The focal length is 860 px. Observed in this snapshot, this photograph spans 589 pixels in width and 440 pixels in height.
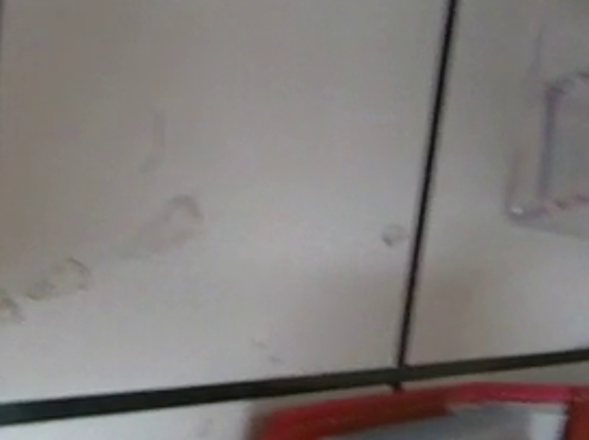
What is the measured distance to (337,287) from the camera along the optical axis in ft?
0.559

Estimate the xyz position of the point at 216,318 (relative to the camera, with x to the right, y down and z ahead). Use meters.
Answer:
(-0.014, 0.017, 0.150)

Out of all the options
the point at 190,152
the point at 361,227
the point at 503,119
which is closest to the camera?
the point at 190,152

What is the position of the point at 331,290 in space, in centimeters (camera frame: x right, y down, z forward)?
(0.7, 1.4, 16.9)

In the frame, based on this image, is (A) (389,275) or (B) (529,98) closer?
(A) (389,275)

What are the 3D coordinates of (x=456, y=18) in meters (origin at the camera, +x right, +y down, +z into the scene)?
(0.033, -0.042, 0.183)

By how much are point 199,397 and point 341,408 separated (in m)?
0.035

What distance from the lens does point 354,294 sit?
0.174m

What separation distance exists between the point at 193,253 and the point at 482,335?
0.293 feet

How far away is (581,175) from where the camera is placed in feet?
0.725

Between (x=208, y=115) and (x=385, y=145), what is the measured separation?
45 mm

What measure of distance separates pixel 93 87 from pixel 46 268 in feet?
0.093

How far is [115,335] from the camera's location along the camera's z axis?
0.136 meters

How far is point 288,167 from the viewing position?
157 mm

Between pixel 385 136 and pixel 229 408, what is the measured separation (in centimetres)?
6.2

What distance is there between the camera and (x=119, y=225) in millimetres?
134

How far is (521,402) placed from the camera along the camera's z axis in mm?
216

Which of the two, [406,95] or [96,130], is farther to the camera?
[406,95]

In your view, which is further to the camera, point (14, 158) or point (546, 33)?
point (546, 33)

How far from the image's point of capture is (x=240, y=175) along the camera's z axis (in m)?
0.149

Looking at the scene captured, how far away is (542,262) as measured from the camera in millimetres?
219

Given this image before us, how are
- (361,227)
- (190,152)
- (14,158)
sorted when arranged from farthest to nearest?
(361,227) → (190,152) → (14,158)

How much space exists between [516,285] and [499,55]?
5.6 centimetres
